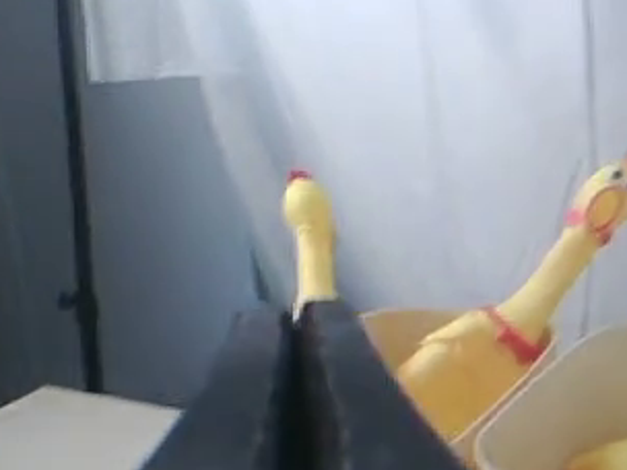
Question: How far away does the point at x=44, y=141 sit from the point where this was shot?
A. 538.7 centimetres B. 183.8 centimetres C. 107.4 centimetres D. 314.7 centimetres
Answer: B.

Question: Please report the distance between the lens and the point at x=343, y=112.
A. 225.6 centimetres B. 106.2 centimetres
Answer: B.

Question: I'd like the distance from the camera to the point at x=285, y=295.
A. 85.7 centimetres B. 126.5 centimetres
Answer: B.

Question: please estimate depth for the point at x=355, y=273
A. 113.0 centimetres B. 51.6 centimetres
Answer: A.

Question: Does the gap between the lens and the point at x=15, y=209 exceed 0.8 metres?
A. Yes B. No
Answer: A.

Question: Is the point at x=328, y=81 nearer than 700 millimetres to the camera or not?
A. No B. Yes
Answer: A.

